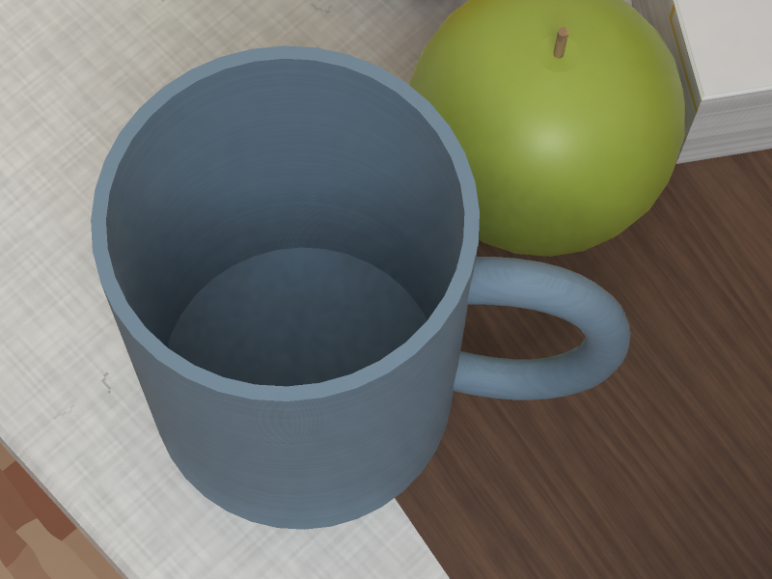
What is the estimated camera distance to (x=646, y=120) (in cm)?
39.5

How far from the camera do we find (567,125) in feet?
1.276

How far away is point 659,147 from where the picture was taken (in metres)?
0.401

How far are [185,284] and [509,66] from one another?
98 mm

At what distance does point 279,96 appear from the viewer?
0.360 metres

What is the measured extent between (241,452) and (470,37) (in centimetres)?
11.6

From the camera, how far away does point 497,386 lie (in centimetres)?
40.0

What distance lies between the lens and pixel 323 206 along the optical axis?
0.413 metres

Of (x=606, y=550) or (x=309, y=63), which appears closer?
(x=309, y=63)

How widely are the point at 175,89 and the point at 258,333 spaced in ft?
0.334

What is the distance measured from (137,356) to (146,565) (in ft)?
0.298

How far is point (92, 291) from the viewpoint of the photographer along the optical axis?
1.436ft

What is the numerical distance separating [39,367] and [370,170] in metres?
0.107

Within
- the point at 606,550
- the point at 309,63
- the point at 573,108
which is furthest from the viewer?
the point at 606,550

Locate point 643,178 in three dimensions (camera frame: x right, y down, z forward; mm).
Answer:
(61, -27, 400)

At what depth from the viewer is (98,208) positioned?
0.333 metres

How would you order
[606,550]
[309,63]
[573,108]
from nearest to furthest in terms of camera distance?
[309,63]
[573,108]
[606,550]

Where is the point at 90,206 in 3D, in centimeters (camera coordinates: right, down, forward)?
(-7.9, -2.2, 44.7)

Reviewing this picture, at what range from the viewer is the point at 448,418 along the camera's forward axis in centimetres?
42.4

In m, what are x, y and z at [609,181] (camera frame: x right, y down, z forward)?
(0.053, -0.025, 0.395)

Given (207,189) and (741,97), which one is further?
(741,97)

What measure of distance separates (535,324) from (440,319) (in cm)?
11.4
